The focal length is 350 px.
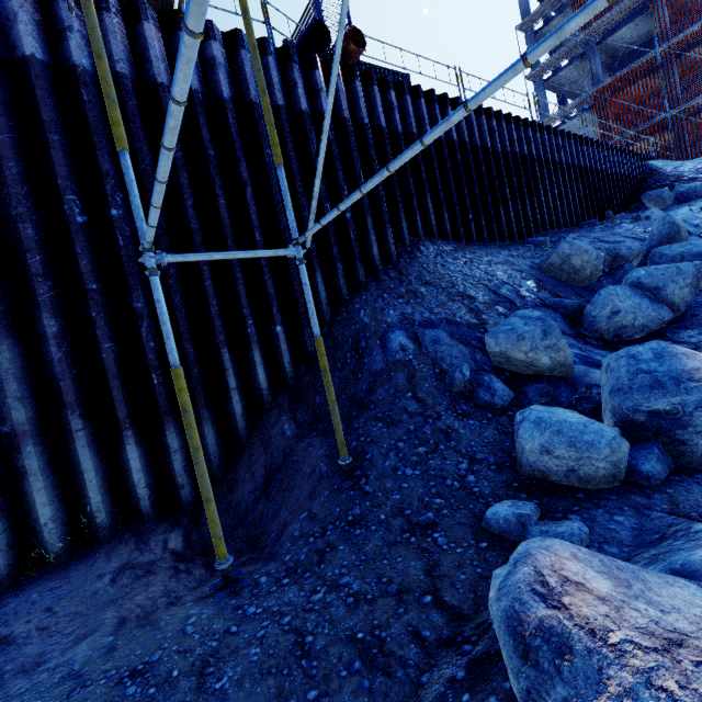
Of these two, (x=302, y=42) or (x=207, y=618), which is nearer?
(x=207, y=618)

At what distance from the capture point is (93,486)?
4.53 m

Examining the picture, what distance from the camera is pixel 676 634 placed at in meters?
1.15

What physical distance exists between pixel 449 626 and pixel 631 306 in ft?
20.1

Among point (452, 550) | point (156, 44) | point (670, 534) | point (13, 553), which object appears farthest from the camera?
point (156, 44)

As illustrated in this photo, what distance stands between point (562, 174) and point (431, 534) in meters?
14.1

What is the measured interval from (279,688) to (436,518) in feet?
5.69

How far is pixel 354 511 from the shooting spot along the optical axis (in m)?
3.65

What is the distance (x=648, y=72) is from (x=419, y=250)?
92.2ft

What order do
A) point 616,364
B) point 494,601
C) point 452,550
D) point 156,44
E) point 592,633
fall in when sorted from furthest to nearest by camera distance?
point 156,44 → point 616,364 → point 452,550 → point 494,601 → point 592,633

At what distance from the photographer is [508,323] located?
502cm

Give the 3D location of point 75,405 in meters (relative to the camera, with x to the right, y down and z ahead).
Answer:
(-3.53, 0.69, 4.49)

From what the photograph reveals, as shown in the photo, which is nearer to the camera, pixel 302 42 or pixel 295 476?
pixel 295 476

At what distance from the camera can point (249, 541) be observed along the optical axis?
450cm

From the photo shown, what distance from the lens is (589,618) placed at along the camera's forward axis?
46.8 inches

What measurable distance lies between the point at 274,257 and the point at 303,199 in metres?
1.28

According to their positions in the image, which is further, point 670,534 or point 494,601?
point 670,534

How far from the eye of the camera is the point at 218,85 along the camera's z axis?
5.88m

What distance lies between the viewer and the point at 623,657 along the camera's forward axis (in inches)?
42.1

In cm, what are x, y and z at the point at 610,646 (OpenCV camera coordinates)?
(81, 93, 110)

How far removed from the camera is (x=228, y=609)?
9.74 feet

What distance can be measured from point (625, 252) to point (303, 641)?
9.94 m

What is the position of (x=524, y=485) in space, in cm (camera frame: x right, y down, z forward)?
(163, 126, 330)
